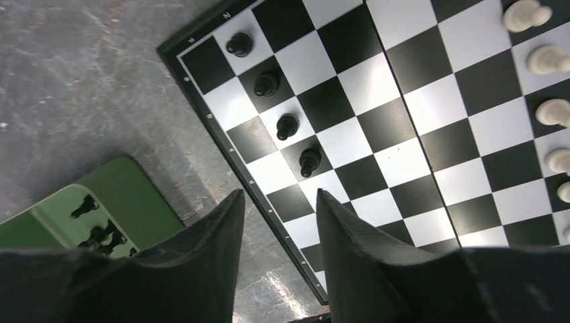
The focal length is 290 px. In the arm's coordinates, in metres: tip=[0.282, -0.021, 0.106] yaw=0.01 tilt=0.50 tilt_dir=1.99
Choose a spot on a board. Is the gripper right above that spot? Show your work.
Board: at (410, 91)
Going straight down, the gripper lands at: (302, 142)
Offset right in the image ≈ 0.070 m
Offset up in the image ≈ 0.041 m
Image right, in the arm's axes = (cos(yaw), sin(yaw)) = (cos(0.01), sin(0.01)) = (1.000, 0.010)
Image up, in the arm's axes = (-sin(yaw), cos(yaw)) = (-0.010, 1.000)
Move = offset right * image right + offset up * image up = 0.070 * (1.000, 0.010) + 0.041 * (-0.010, 1.000) = (0.070, 0.042) m
Target = tip + move = (0.282, -0.021) + (0.070, 0.042) = (0.352, 0.021) m
Length of the move = sqrt(0.070^2 + 0.042^2) = 0.082 m
Lined up (within 0.02 m)? 0.082 >= 0.02, so no
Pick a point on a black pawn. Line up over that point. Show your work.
Black pawn: at (309, 161)
Going straight down, the gripper lands at: (302, 142)
Offset right in the image ≈ 0.007 m
Offset up in the image ≈ -0.012 m
Image right, in the arm's axes = (cos(yaw), sin(yaw)) = (cos(0.01), sin(0.01)) = (1.000, 0.010)
Image up, in the arm's axes = (-sin(yaw), cos(yaw)) = (-0.010, 1.000)
Move = offset right * image right + offset up * image up = 0.007 * (1.000, 0.010) + (-0.012) * (-0.010, 1.000) = (0.007, -0.012) m
Target = tip + move = (0.282, -0.021) + (0.007, -0.012) = (0.289, -0.033) m
Length of the move = sqrt(0.007^2 + (-0.012)^2) = 0.014 m
Lined up to begin with (within 0.02 m)? 0.014 < 0.02, so yes
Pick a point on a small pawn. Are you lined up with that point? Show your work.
Small pawn: at (549, 60)
Going straight down, the gripper lands at: (302, 142)
Offset right in the image ≈ 0.140 m
Offset up in the image ≈ 0.062 m
Image right, in the arm's axes = (cos(yaw), sin(yaw)) = (cos(0.01), sin(0.01)) = (1.000, 0.010)
Image up, in the arm's axes = (-sin(yaw), cos(yaw)) = (-0.010, 1.000)
Move = offset right * image right + offset up * image up = 0.140 * (1.000, 0.010) + 0.062 * (-0.010, 1.000) = (0.139, 0.063) m
Target = tip + move = (0.282, -0.021) + (0.139, 0.063) = (0.421, 0.042) m
Length of the move = sqrt(0.139^2 + 0.063^2) = 0.153 m
Lined up (within 0.02 m)? 0.153 >= 0.02, so no
